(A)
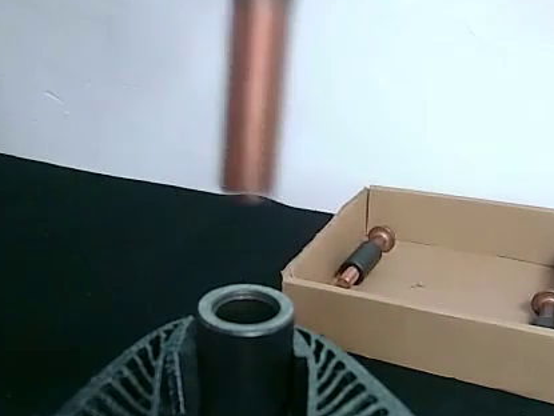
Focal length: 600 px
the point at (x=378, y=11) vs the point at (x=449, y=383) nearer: point at (x=449, y=383)
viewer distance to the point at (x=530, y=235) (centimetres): 30.0
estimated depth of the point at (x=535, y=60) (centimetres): 31.6
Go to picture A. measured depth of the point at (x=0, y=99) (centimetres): 47.8
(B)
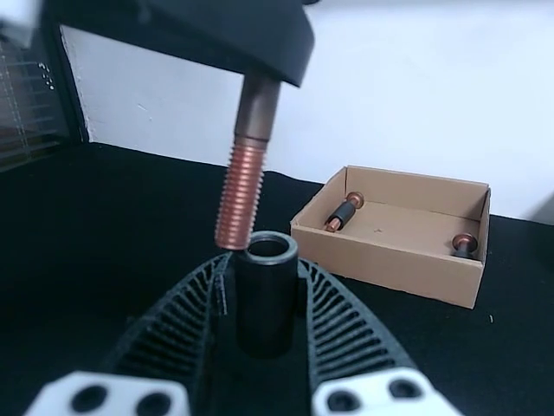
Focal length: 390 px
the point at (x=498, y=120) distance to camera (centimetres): 30.3
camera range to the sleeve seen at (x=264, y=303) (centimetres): 10.4
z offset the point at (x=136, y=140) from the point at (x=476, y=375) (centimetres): 29.3
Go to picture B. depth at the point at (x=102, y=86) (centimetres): 46.7
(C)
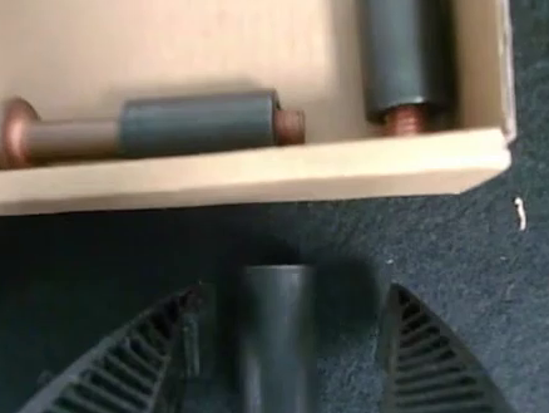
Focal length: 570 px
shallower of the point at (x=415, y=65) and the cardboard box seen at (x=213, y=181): cardboard box seen at (x=213, y=181)
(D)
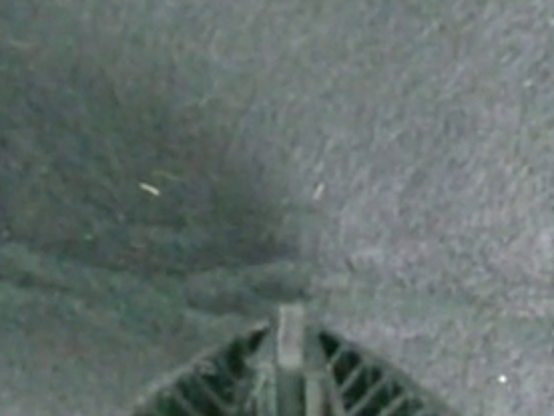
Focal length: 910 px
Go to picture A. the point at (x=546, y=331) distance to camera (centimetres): 22.1
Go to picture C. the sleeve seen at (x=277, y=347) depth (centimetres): 12.9
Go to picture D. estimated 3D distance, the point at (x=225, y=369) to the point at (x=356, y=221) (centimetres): 2.7
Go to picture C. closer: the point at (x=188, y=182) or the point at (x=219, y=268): point at (x=188, y=182)
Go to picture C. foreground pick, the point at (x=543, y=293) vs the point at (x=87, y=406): point at (x=87, y=406)
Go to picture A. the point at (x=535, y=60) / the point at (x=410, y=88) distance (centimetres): 6.4
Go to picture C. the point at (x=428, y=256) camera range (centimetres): 14.4
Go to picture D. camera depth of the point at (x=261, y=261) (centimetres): 12.9
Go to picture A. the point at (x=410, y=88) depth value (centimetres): 34.5
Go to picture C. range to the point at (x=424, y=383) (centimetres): 9.8
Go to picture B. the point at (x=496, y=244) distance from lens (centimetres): 28.8
